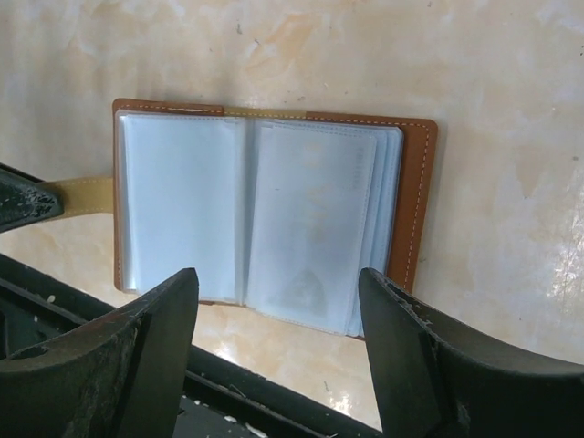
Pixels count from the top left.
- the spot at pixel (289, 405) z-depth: 22 centimeters
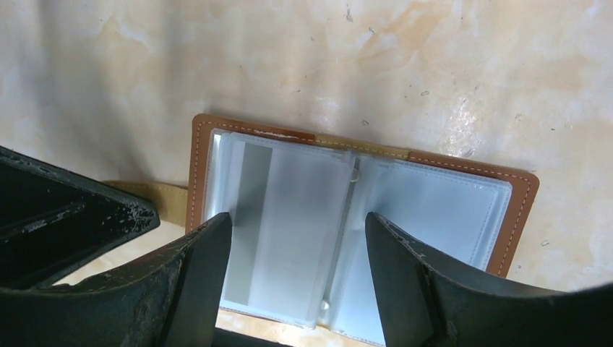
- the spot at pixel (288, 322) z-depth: 17 centimeters
